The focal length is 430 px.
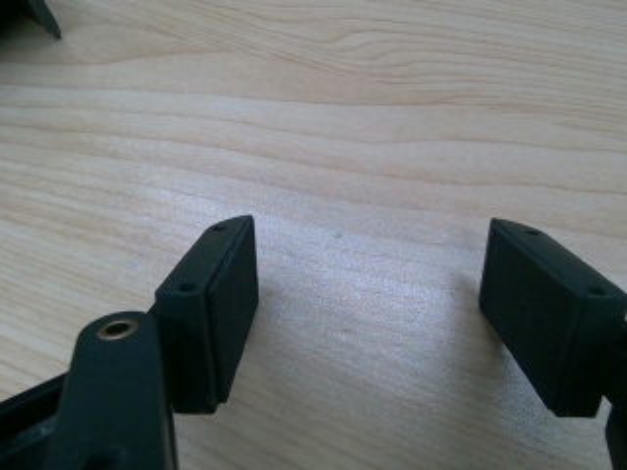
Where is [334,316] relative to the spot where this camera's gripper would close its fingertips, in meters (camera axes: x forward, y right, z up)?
(-0.008, -0.010, -0.013)

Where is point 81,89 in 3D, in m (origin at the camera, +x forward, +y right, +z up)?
(0.147, -0.078, 0.049)

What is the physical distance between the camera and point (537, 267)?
73mm

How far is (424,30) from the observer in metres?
0.16

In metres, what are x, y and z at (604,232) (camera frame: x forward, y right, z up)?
(0.111, 0.079, 0.001)

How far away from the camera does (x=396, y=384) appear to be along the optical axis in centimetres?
9.5

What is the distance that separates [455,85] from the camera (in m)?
0.14

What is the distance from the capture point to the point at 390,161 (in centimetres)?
12.6

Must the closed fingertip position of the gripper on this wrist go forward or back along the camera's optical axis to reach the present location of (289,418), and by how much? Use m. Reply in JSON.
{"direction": "back", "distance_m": 0.019}

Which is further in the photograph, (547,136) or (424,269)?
(547,136)

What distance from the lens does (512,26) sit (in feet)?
0.51

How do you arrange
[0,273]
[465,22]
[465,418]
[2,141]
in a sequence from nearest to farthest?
1. [465,418]
2. [0,273]
3. [2,141]
4. [465,22]

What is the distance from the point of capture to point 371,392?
0.310ft

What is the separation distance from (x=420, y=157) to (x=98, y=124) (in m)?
0.10

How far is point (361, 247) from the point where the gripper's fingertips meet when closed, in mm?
4

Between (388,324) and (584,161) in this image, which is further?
(584,161)

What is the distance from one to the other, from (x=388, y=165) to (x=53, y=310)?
3.80 inches

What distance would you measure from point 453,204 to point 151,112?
0.10 meters

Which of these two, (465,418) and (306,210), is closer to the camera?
(465,418)

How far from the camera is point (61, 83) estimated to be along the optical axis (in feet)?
0.49

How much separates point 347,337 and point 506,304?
0.04m

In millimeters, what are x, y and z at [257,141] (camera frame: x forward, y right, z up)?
(132, -17, 29)

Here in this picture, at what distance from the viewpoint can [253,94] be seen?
0.466 feet

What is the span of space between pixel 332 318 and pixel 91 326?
5.4 cm

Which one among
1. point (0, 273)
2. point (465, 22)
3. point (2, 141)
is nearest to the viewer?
point (0, 273)

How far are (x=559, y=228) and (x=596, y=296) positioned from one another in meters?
0.06

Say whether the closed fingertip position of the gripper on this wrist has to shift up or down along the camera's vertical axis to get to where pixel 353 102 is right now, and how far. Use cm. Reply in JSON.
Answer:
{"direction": "up", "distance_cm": 5.0}
